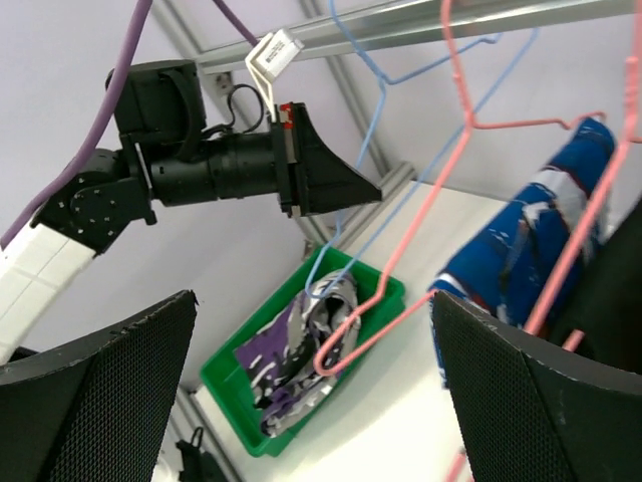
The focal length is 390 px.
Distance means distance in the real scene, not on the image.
Input: What's the straight distance from the spot at pixel x=472, y=54 over to the spot at pixel x=524, y=67?
Output: 8.5 centimeters
Input: What's the straight distance from the spot at pixel x=588, y=131 over to the spot at pixel x=508, y=384?
Output: 43.0 centimeters
Input: What's the straight distance from the spot at pixel x=413, y=122 over to the spot at pixel x=206, y=425?
Output: 75.4 centimeters
Input: Which one's further back, the spot at pixel x=588, y=131 or the spot at pixel x=524, y=67?
Output: The spot at pixel x=524, y=67
Input: For this photo, is the spot at pixel x=472, y=54 or the spot at pixel x=508, y=384 closer to the camera?
Output: The spot at pixel x=508, y=384
Input: How far back from the lens is the spot at pixel x=206, y=425?
Output: 75.7 centimeters
Input: I need to know if the spot at pixel x=413, y=122 is closer than 140 centimeters to the camera. (Y/N)
Output: Y
